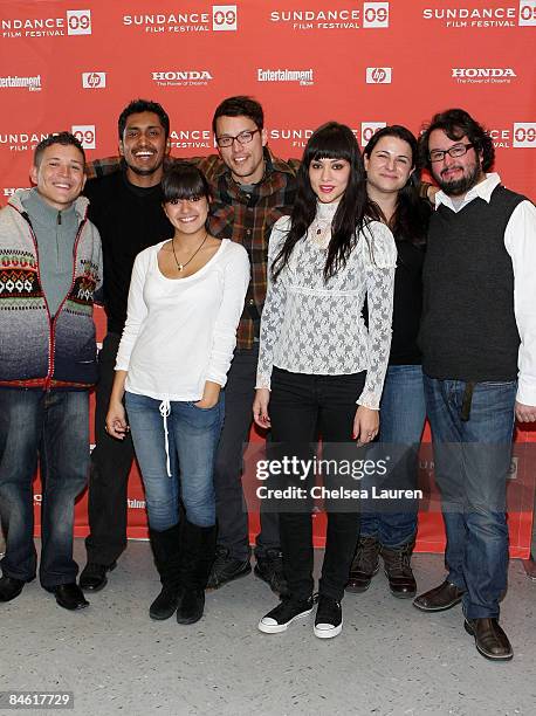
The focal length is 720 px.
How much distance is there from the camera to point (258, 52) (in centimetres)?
303

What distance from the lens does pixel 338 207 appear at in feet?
7.39

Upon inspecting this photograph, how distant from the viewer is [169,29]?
3059mm

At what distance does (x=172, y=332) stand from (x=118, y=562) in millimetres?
1244

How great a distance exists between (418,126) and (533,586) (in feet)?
6.32

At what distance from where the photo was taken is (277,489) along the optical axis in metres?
2.57

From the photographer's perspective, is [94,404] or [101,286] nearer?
[101,286]

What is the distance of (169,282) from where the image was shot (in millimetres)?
2316

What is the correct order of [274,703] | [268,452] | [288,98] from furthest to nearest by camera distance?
1. [288,98]
2. [268,452]
3. [274,703]

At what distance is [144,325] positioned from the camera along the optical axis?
94.1 inches

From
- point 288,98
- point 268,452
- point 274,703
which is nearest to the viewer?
point 274,703

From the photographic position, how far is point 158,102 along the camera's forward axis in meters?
3.12

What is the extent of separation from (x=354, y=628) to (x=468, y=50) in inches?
90.1

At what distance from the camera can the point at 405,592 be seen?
2.74 metres

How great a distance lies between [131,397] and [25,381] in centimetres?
38

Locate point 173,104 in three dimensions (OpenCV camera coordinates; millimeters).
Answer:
(-406, -1091, 3119)

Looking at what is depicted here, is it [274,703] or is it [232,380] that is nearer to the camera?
[274,703]

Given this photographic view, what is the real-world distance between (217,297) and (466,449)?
3.12 feet

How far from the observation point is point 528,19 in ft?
9.52

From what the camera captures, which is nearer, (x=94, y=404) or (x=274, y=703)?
(x=274, y=703)

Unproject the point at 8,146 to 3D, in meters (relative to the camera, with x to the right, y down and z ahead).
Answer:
(-1.15, -0.94, 3.22)

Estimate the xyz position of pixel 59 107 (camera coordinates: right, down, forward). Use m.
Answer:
(-0.91, -1.10, 3.17)

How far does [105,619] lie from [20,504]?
51cm
